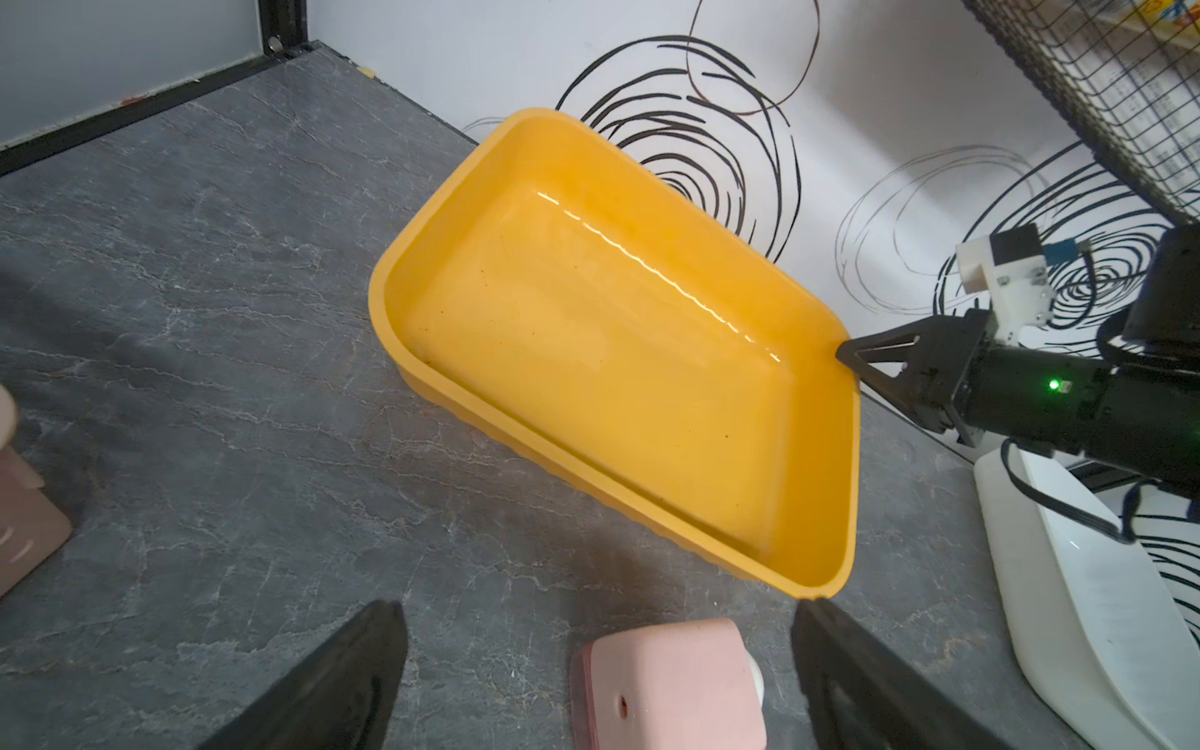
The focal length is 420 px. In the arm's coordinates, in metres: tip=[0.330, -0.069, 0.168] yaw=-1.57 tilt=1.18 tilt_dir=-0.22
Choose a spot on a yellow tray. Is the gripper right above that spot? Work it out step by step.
Yellow tray: at (584, 364)
Where the gripper would land: (440, 673)
Offset right in the image ≈ 0.061 m
Offset up in the image ≈ 0.188 m
Image right, in the arm's axes = (cos(yaw), sin(yaw)) = (cos(-1.57), sin(-1.57)) = (0.001, -1.000)
Image up, in the arm's axes = (-sin(yaw), cos(yaw)) = (1.000, 0.001)
Move = offset right · image right + offset up · image up = 0.061 · (0.001, -1.000) + 0.188 · (1.000, 0.001) = (0.188, -0.061) m
Goal = tip + move = (0.330, -0.069) + (0.188, -0.061) = (0.518, -0.130) m
Length of the move = √(0.188² + (-0.061)²) = 0.198 m
Lined up (within 0.02 m)? 0.198 ≥ 0.02, so no
